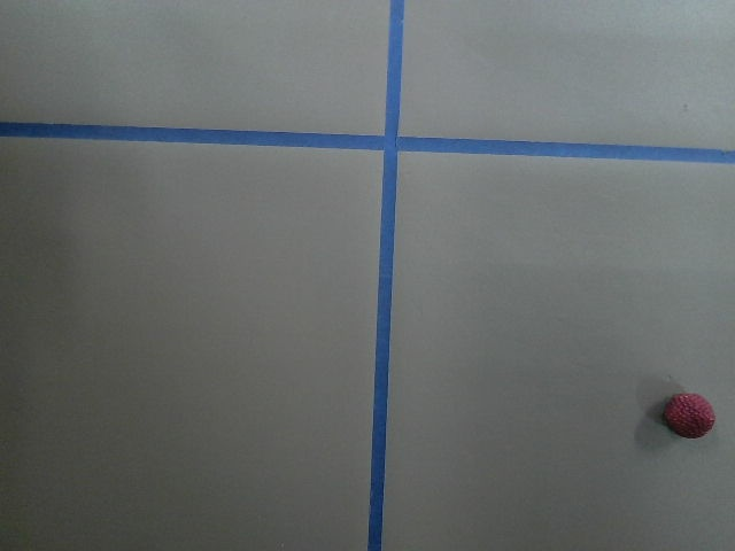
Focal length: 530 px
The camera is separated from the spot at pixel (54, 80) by 0.373 metres.
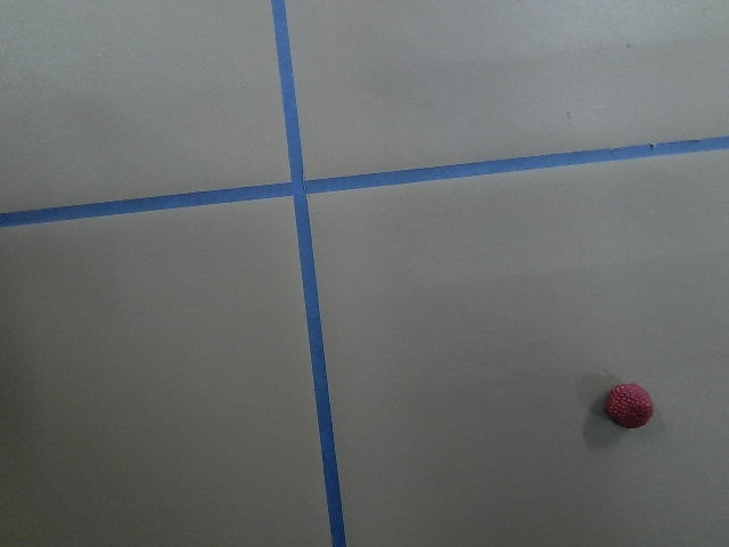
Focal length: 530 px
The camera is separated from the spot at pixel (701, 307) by 0.387 metres.
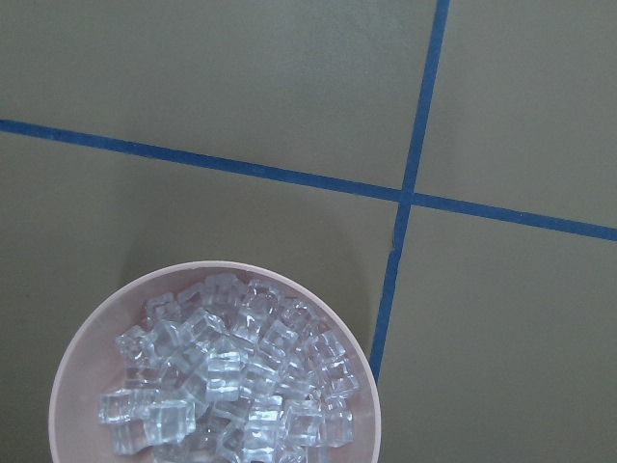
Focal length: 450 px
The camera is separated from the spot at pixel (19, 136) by 0.361 metres.
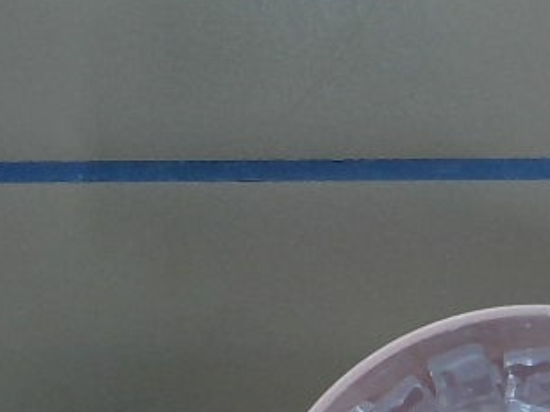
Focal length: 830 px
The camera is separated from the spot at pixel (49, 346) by 0.375 metres.
